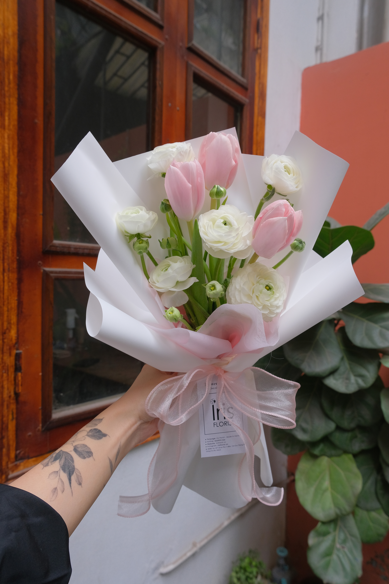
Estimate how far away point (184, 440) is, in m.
0.426
